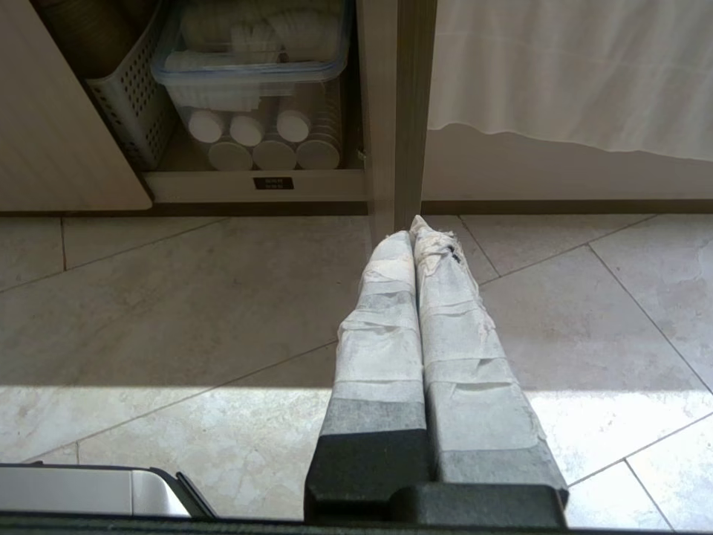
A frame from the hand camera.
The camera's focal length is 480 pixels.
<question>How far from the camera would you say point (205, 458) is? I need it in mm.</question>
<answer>It's 714 mm away.</answer>
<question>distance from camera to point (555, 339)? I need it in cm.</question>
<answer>The depth is 79.0 cm.</answer>
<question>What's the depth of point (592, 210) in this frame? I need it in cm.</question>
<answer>Roughly 92.9 cm from the viewpoint.</answer>
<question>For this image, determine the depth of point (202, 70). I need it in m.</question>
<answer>Close to 0.744 m.</answer>
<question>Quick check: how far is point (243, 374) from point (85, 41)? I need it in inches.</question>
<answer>Around 23.4 in.</answer>
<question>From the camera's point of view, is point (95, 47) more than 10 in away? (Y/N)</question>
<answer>Y</answer>
